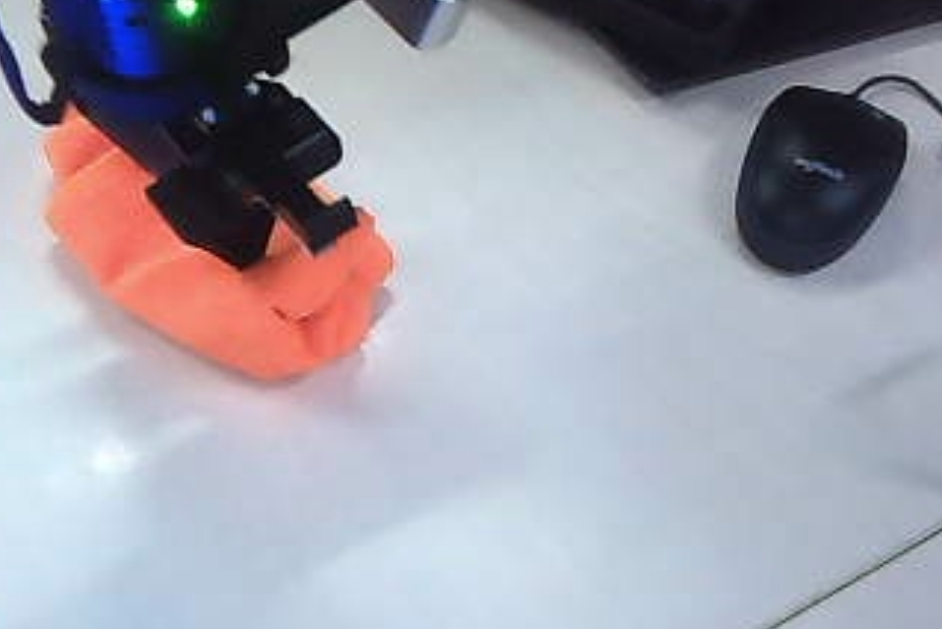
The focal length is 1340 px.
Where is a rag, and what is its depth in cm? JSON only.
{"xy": [249, 305], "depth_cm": 47.7}
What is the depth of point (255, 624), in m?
0.448
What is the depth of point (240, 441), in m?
0.492
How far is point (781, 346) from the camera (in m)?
0.535
